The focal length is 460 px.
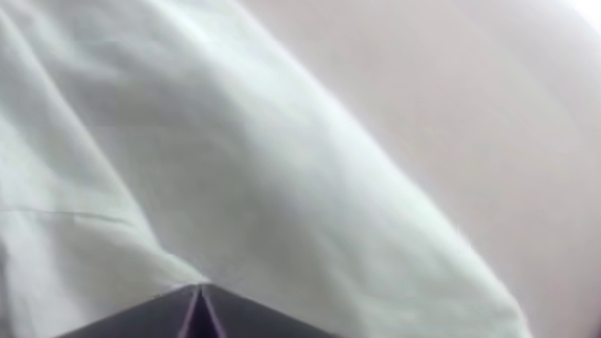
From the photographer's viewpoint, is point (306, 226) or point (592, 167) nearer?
point (306, 226)

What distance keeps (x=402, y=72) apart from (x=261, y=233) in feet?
0.399

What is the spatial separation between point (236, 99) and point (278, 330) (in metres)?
0.122

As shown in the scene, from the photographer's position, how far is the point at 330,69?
0.226m

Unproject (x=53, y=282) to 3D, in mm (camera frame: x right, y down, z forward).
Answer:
(-92, 44, 152)

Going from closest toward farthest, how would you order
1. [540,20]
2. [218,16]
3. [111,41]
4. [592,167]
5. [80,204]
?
[80,204] < [111,41] < [218,16] < [592,167] < [540,20]

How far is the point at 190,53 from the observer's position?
18.2 cm

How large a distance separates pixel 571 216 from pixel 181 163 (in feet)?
0.697

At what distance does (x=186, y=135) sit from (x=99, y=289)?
0.227 ft

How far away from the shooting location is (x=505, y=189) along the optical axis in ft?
0.733

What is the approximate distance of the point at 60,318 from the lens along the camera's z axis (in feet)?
0.486

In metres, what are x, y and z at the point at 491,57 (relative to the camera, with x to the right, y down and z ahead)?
(0.116, -0.065, 0.251)

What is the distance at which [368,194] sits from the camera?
169mm

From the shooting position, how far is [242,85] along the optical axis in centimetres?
18.1

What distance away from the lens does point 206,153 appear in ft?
0.565

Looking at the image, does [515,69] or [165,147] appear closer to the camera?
[165,147]

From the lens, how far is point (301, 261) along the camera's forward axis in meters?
0.163

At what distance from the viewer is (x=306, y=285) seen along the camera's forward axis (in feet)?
0.531

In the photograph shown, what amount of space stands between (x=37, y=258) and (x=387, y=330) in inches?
5.35

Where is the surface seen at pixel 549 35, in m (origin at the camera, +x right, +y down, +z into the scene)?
(0.176, -0.089, 0.272)

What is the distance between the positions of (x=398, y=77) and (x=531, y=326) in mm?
145

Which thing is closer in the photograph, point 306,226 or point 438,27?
point 306,226

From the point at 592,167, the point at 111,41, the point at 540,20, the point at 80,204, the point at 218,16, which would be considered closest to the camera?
the point at 80,204
